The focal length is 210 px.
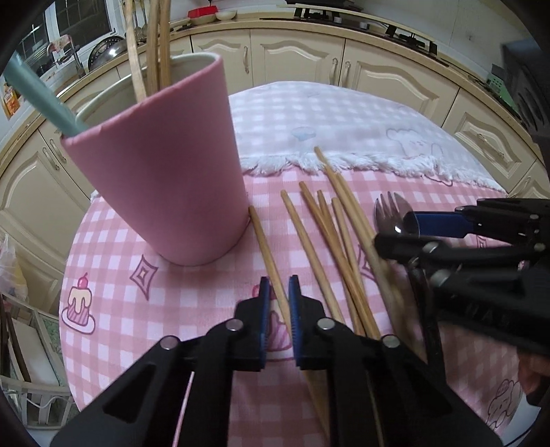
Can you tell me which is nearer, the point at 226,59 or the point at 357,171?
the point at 357,171

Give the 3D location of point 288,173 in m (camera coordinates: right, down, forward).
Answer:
(0.012, -0.042, 0.176)

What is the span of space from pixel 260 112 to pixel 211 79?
0.189 m

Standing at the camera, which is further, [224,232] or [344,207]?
[344,207]

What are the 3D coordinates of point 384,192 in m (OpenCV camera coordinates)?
(0.095, -0.027, 0.166)

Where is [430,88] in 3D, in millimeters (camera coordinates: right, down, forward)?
(495, -439, 436)

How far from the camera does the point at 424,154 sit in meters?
0.192

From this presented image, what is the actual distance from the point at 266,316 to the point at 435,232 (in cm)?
12.9

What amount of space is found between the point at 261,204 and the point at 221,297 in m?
0.073

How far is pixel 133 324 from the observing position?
0.108 meters

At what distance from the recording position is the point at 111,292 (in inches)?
4.70

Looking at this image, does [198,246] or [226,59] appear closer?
[198,246]

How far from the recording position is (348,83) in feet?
2.006

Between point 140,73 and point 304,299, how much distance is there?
0.152 m

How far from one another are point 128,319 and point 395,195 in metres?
0.223

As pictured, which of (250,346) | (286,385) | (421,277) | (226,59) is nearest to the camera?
(250,346)

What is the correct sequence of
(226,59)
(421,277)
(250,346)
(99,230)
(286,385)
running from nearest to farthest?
(250,346) < (286,385) < (421,277) < (99,230) < (226,59)

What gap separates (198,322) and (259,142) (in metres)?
0.165

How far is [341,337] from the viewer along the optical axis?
69 mm

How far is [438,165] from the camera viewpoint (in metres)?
0.178

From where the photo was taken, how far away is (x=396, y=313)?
4.43 inches

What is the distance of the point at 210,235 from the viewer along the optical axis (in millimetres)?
115

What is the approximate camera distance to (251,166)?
0.175 m
